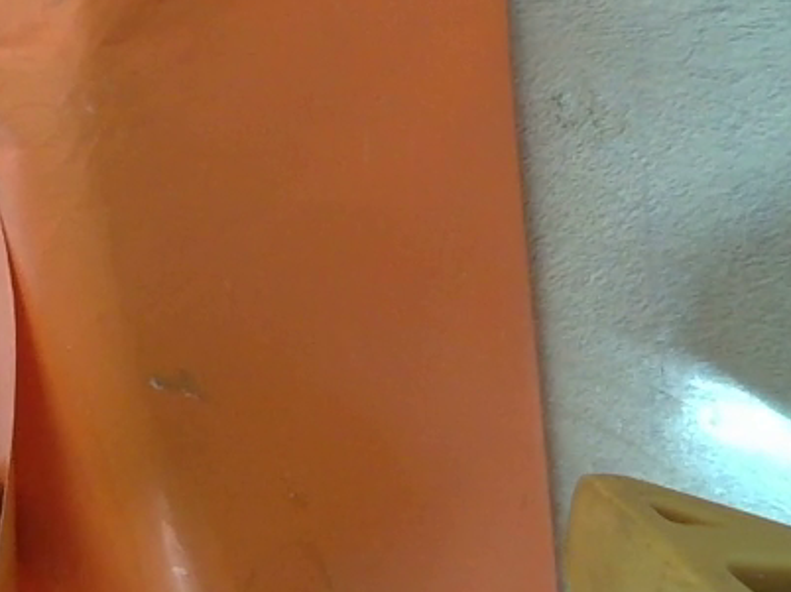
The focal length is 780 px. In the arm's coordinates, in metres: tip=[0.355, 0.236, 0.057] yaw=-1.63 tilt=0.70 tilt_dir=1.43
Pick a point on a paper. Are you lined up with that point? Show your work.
Paper: pixel (248, 254)
Where the gripper would land if lowered vertically: (288, 510)
Offset right in the picture ≈ -0.008 m
Offset up in the picture ≈ 0.031 m
Picture right, in the arm's axes = (cos(yaw), sin(yaw)) = (cos(-1.63), sin(-1.63)) = (-0.059, -0.998)
Picture up, in the arm's axes = (-sin(yaw), cos(yaw)) = (0.998, -0.059)
Move = offset right × picture right + offset up × picture up = -0.008 × (-0.059, -0.998) + 0.031 × (0.998, -0.059) = (0.031, 0.006) m
Target = tip + move = (0.355, 0.236) + (0.031, 0.006) = (0.386, 0.242) m
Length of the move = √(0.031² + 0.006²) = 0.032 m
Lined up (within 0.02 m)? 0.032 ≥ 0.02, so no
